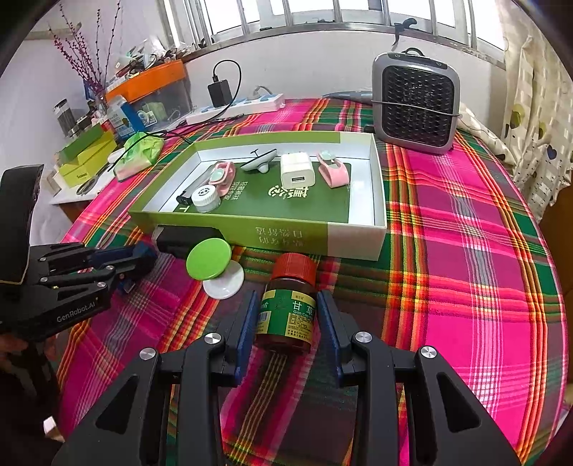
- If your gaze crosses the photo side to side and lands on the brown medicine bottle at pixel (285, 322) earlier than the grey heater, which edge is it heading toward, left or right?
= right
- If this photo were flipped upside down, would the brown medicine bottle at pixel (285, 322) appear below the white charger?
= no
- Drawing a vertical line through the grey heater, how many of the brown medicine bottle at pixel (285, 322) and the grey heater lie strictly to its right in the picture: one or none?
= none
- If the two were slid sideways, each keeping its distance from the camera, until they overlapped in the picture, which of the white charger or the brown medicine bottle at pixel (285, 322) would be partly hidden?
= the white charger
